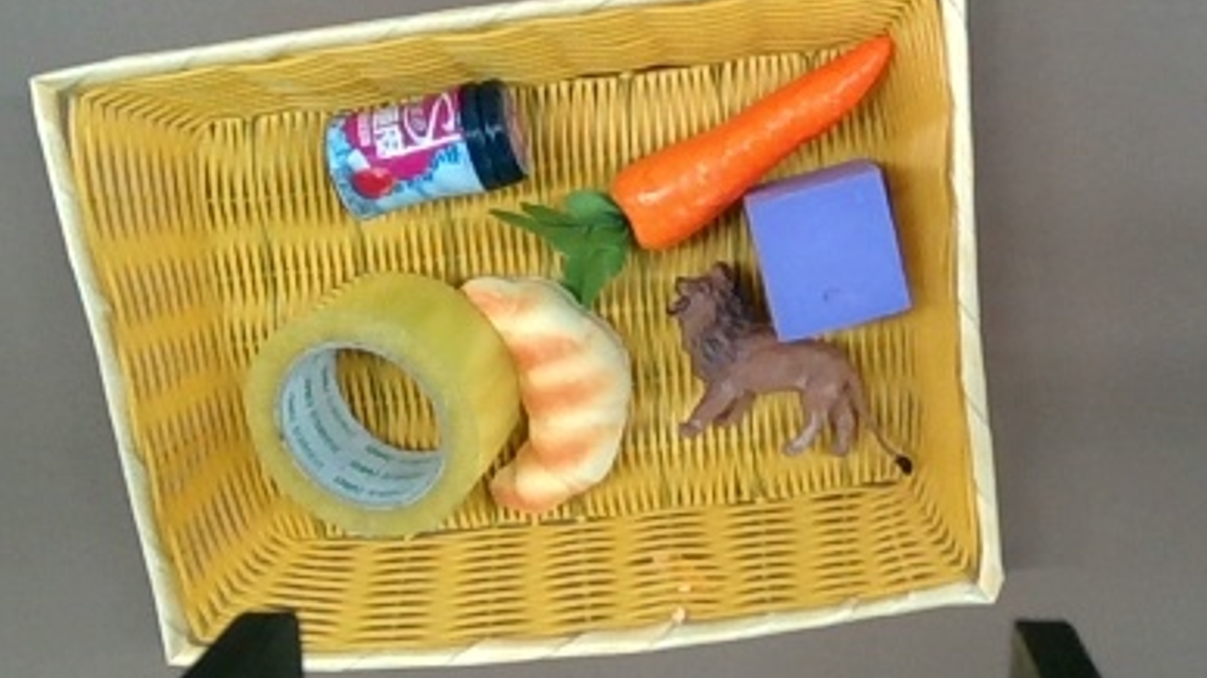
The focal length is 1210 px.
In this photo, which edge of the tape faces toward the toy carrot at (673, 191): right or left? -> Right.
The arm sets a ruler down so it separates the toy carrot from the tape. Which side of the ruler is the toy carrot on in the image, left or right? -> Right.
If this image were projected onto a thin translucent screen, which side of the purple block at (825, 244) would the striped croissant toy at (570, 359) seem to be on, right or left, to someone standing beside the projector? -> Left.
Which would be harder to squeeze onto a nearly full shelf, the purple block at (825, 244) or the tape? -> The tape.
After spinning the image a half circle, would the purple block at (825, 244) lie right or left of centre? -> Left.
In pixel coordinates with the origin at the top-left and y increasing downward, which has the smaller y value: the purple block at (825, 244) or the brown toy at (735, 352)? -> The purple block.
